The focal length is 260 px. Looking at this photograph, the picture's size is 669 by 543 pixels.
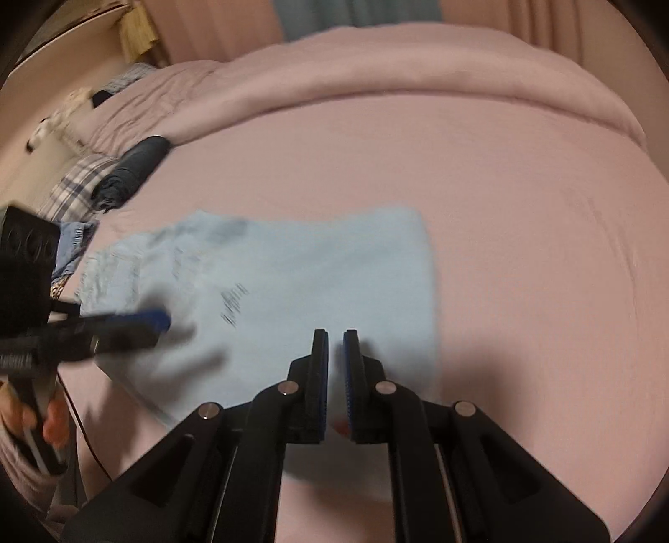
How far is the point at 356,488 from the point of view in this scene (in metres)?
0.109

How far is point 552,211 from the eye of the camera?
170 millimetres

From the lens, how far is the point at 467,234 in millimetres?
181

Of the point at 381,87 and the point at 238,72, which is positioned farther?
the point at 238,72

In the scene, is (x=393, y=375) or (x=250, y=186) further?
(x=250, y=186)

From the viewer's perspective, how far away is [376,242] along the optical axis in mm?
191

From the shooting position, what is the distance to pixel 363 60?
1.111 ft

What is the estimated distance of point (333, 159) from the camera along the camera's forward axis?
28.2cm

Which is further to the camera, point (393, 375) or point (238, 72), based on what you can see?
point (238, 72)

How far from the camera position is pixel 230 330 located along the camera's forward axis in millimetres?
184

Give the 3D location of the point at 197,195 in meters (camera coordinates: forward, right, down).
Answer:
(0.334, -0.208, -0.118)

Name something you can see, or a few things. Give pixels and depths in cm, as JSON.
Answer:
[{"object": "pink bed", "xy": [523, 251], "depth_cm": 16.0}]

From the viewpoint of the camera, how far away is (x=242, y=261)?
0.713ft

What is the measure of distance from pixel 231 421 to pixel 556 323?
19.0 centimetres

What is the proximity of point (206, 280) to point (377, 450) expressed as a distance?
0.197m

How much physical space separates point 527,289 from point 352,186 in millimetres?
181

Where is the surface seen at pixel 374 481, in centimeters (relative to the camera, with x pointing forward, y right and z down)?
(10.9, 2.1, 11.6)

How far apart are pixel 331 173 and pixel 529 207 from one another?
20.3cm
